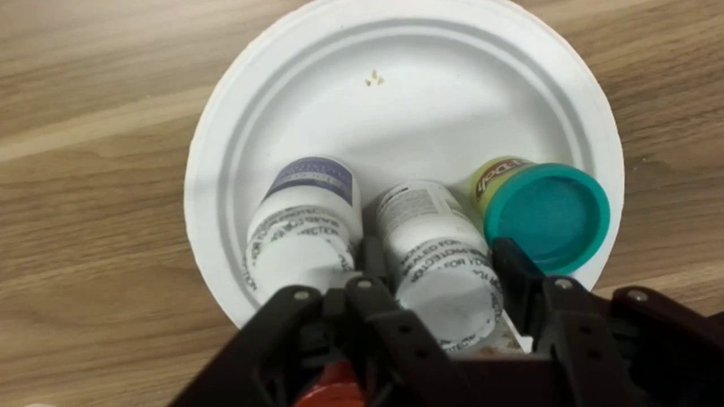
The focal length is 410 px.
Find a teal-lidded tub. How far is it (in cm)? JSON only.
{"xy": [546, 217], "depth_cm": 17.8}
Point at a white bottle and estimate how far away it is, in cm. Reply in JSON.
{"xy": [444, 282], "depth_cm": 14.2}
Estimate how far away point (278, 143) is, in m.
0.208
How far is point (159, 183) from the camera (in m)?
0.220
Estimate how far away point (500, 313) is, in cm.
14.6
